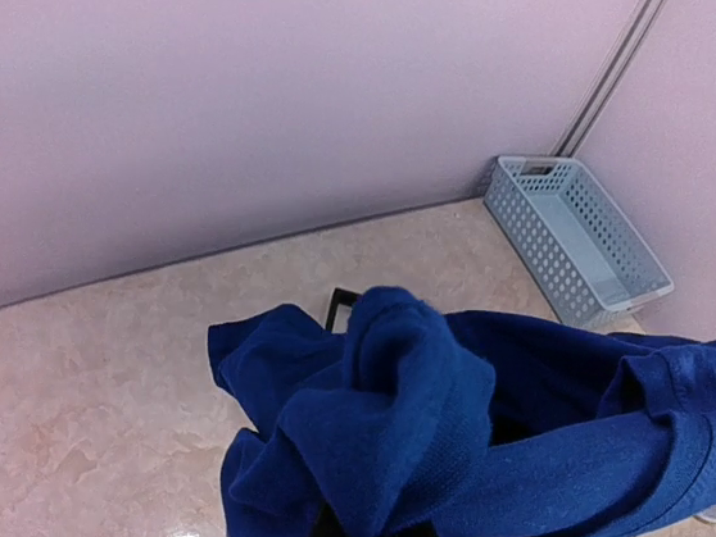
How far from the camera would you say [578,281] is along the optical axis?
544 mm

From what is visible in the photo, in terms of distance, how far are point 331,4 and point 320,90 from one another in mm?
94

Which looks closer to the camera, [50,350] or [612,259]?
[50,350]

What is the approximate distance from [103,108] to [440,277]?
1.451ft

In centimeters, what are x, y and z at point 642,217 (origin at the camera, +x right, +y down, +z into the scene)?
(48.3, -8.4, 65.4)

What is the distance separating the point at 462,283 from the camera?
0.585 metres

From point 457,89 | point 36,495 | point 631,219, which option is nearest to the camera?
point 36,495

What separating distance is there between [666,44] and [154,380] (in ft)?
2.719

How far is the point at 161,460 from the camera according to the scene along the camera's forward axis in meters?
0.356

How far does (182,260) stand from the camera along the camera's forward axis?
0.513 meters

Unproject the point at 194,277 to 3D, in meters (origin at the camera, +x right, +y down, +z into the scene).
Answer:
(-0.186, 0.011, 0.488)

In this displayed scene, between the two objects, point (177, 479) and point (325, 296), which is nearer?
point (177, 479)

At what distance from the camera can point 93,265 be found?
1.458 feet

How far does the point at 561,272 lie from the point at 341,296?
304 millimetres

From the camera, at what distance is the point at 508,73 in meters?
0.528

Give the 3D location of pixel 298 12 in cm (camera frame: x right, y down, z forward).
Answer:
(-5.2, -22.0, 33.9)

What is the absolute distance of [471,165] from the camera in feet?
2.168

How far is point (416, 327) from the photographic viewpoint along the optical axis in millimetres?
95

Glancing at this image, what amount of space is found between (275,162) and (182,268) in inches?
6.40

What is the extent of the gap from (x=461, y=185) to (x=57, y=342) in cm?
60.3

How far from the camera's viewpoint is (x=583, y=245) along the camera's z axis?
2.311 ft

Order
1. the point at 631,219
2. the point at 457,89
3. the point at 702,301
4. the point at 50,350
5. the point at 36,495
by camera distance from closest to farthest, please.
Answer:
the point at 36,495 → the point at 50,350 → the point at 457,89 → the point at 702,301 → the point at 631,219

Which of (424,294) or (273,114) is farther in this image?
(424,294)
